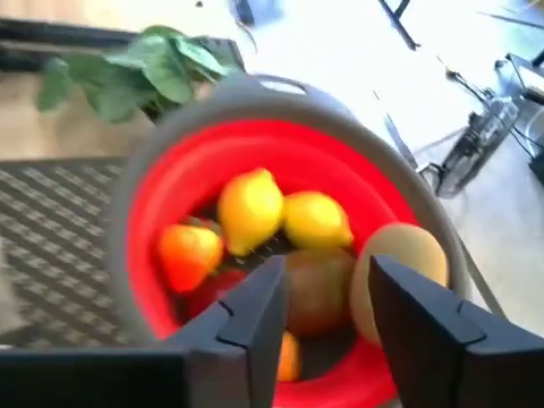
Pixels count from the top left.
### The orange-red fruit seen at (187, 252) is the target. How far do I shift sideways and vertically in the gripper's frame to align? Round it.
7 centimeters to the left / 4 centimeters down

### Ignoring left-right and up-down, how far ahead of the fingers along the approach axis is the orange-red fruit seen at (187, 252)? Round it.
approx. 8 centimeters

